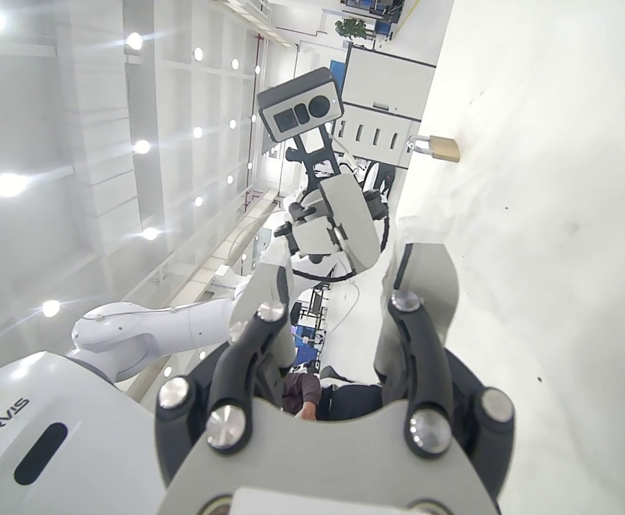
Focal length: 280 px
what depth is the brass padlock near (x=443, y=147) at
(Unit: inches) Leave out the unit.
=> 13.4
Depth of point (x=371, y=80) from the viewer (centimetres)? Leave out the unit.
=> 213.3
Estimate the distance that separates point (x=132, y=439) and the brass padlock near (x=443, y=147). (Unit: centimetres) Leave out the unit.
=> 55.8
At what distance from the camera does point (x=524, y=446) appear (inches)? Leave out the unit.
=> 6.9
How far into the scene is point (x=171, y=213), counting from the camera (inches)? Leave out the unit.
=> 192.0
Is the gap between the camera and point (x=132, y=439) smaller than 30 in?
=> Yes.
